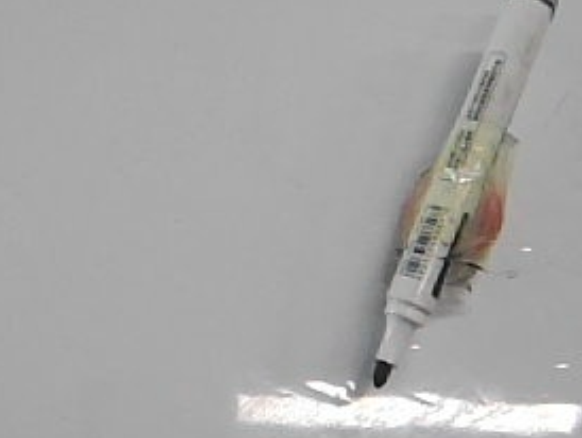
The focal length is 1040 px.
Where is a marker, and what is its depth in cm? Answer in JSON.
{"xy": [457, 181], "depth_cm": 32.1}
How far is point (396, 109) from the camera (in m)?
0.344
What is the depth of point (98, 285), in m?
0.330
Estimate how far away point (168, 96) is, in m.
0.343
